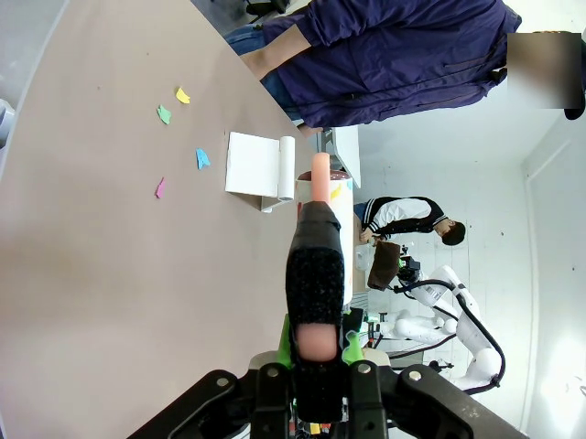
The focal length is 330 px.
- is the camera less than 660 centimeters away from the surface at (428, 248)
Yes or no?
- Yes
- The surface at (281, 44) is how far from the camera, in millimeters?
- 724 millimeters
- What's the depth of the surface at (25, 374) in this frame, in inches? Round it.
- 7 inches
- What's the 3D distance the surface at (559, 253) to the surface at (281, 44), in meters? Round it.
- 3.32 meters
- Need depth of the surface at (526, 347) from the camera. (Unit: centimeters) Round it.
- 296 centimeters
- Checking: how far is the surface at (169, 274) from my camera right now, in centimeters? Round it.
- 38 centimeters
